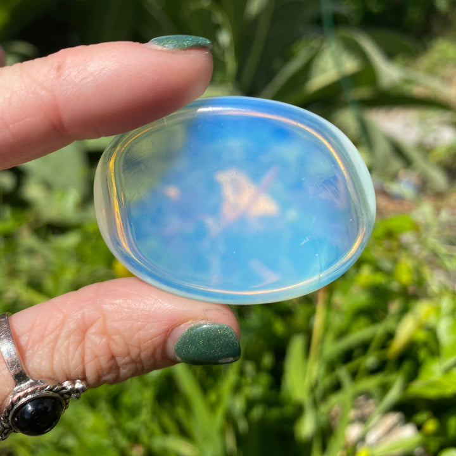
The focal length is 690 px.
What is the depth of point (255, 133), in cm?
14.2
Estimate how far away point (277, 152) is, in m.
0.14
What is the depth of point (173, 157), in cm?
14.0
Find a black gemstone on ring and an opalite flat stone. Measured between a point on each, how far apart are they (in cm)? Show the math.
Black gemstone on ring: at (37, 415), depth ≈ 12.6 cm
Opalite flat stone: at (235, 201), depth ≈ 14.1 cm
Offset across the image ≈ 5.4 cm
Depth offset = 14.1 - 12.6 = 1.5 cm
Total distance = √(offset across the image² + depth offset²) = √(5.4² + 1.5²) = 5.6 cm
